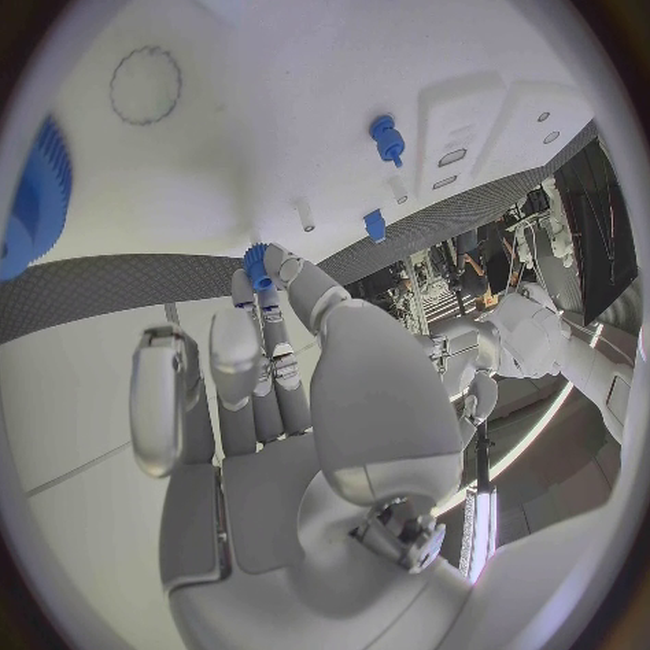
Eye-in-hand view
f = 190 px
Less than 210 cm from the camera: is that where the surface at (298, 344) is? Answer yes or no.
yes
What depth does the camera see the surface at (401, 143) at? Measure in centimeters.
~7 cm
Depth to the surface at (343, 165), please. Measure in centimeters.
~10 cm
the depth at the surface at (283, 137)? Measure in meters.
~0.07 m
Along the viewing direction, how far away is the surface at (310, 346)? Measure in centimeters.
~115 cm
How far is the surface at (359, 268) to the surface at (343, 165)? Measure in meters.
~0.38 m
